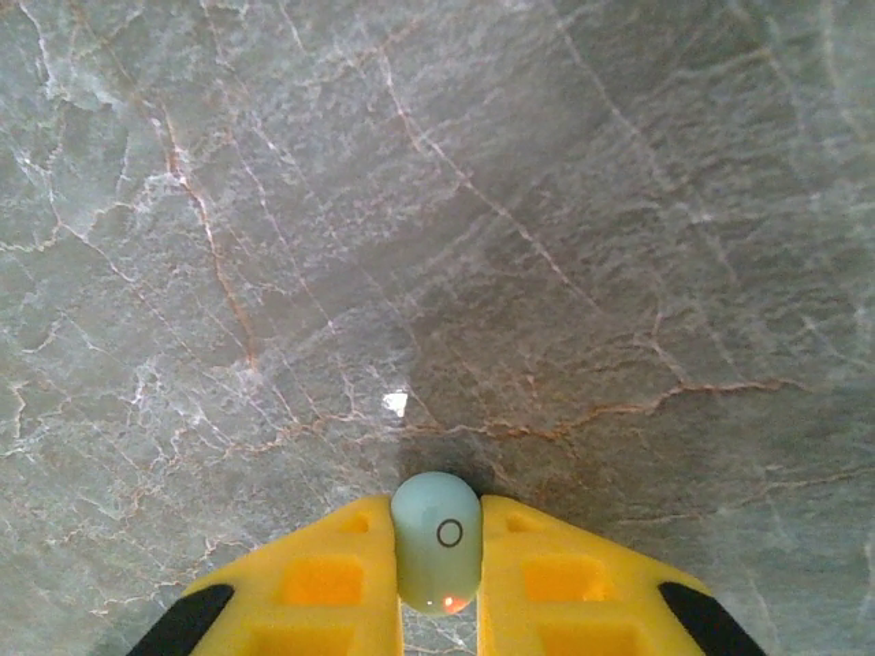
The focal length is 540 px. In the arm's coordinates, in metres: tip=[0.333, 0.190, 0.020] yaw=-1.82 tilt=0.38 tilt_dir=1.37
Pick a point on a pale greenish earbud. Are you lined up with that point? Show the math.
Pale greenish earbud: at (435, 509)
Going straight down, the gripper lands at: (445, 524)
Error right in the picture ~ 0.001 m
Error up in the picture ~ 0.012 m
Picture right, in the arm's axes = (cos(yaw), sin(yaw)) = (cos(-1.82), sin(-1.82)) = (-0.247, -0.969)
Picture up, in the arm's axes = (-sin(yaw), cos(yaw)) = (0.969, -0.247)
Move = error right * picture right + error up * picture up = 0.001 * (-0.247, -0.969) + 0.012 * (0.969, -0.247) = (0.011, -0.004) m
Goal = tip + move = (0.333, 0.190) + (0.011, -0.004) = (0.344, 0.186) m
Length of the move = sqrt(0.011**2 + (-0.004)**2) = 0.012 m
Lined up (within 0.02 m)? 0.012 < 0.02, so yes
